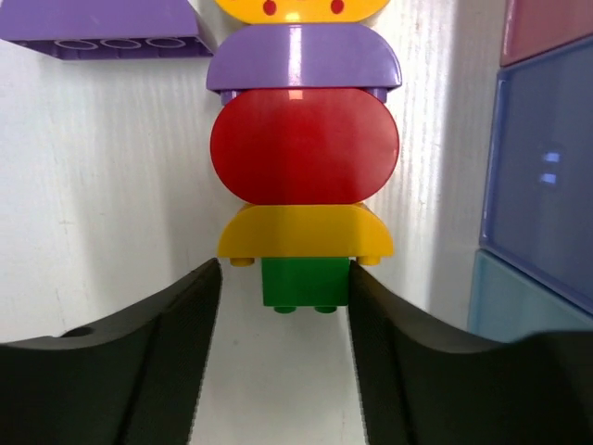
<question>If the arm adds an item to the left end of the row formed by the green brick @ 295,282 and the purple brick @ 67,30, which one does it go next to, the green brick @ 295,282 or the purple brick @ 67,30?</question>
<answer>the purple brick</answer>
<question>Were this image turned on its side clockwise, would the yellow plastic brick @ 262,231 be shown above or below the purple brick @ 67,30?</question>
<answer>below</answer>
